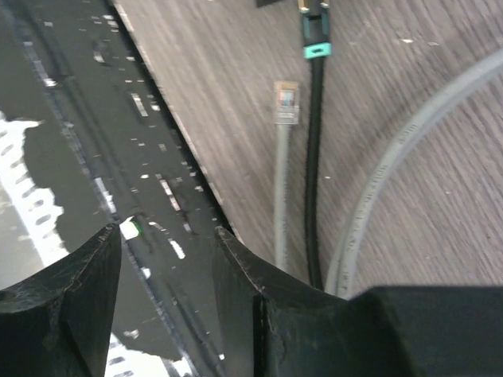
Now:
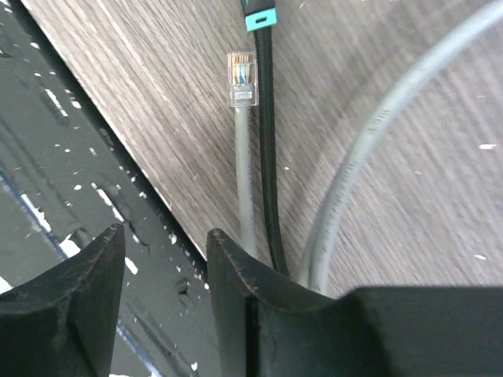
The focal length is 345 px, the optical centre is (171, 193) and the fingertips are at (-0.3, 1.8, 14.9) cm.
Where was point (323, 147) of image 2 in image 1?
[362, 162]
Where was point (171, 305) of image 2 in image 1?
[209, 292]
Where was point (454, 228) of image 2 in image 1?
[482, 249]
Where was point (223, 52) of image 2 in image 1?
[282, 76]
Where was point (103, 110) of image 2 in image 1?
[176, 114]
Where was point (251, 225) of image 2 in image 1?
[282, 225]
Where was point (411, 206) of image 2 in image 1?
[440, 223]
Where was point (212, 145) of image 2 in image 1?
[265, 152]
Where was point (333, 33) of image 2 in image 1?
[377, 68]
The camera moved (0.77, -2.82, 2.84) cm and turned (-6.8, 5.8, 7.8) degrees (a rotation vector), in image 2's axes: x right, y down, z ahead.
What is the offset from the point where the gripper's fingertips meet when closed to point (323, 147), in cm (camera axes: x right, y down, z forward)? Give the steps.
Match in image 1: (362, 162)
Lens distortion: small
With the camera's turn undone = (362, 162) rotated by (6.8, -5.8, -7.8) degrees = (314, 100)
Disparity in y = 100 - 147 = -47 px
Pixels from centre = 100 - 193 = -93 px
Depth = (focal length * move down - pixels from centre * move ahead) / disparity = (345 * (-2.82) - (-93) * 2.84) / (-47) = (-972.9 - (-264.12)) / (-47) = -708.78 / (-47) = 15.1 cm
Right of the camera = (x - centre x) * depth / focal length = (323 - 171) * 15.1 / 345 = 6.7 cm
Down from the camera = (y - centre y) * depth / focal length = (147 - 193) * 15.1 / 345 = -2.0 cm
Offset = (right, down, depth) - fingertips = (6.7, -2.0, 15.1) - (-0.3, 1.8, 14.9) = (7.0, -3.8, 0.2) cm
Between the fingers? no
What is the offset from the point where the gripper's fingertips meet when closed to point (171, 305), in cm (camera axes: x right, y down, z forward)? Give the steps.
Match in image 1: (209, 292)
Lens distortion: small
With the camera's turn undone = (209, 292) rotated by (6.8, -5.8, -7.8) degrees = (183, 245)
Disparity in y = 245 - 305 = -60 px
Pixels from centre = 245 - 193 = 52 px
Depth = (focal length * move down - pixels from centre * move ahead) / disparity = (345 * (-2.82) - 52 * 2.84) / (-60) = (-972.9 - 147.68) / (-60) = -1120.58 / (-60) = 18.7 cm
Right of the camera = (x - centre x) * depth / focal length = (171 - 171) * 18.7 / 345 = 0.0 cm
Down from the camera = (y - centre y) * depth / focal length = (305 - 193) * 18.7 / 345 = 6.1 cm
Offset = (right, down, depth) - fingertips = (0.0, 6.1, 18.7) - (-0.3, 1.8, 14.9) = (0.3, 4.3, 3.8) cm
Between the fingers? no
